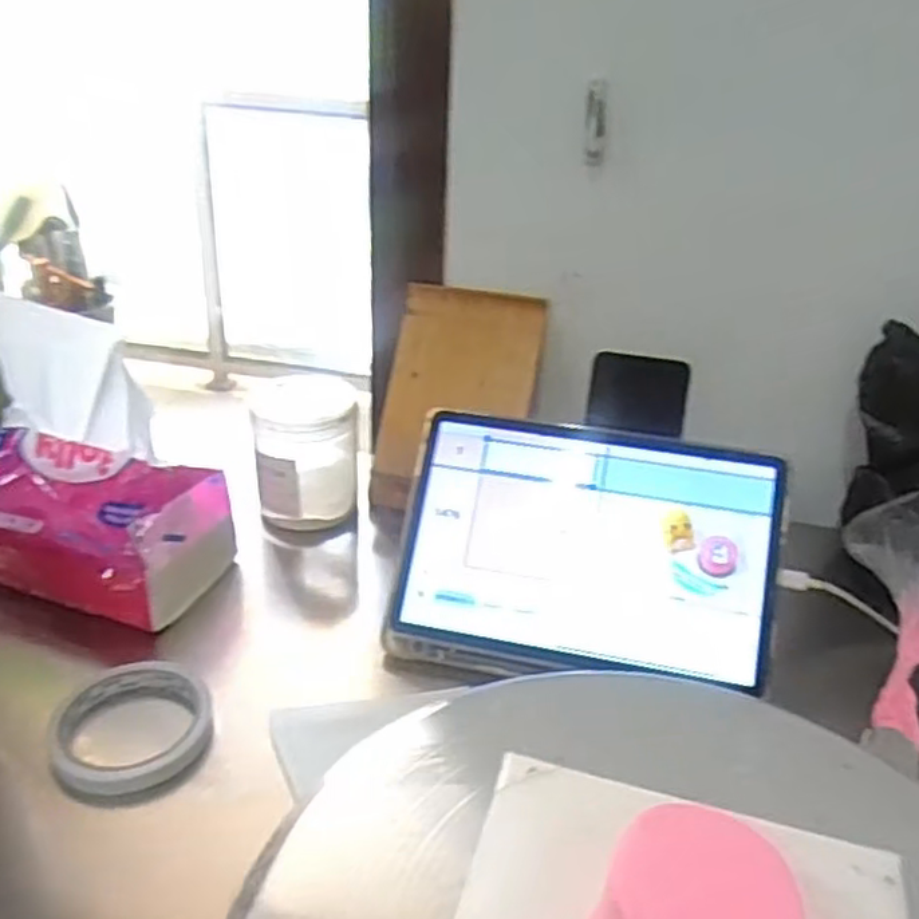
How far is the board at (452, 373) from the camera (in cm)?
75.8
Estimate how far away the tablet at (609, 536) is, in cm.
60.1
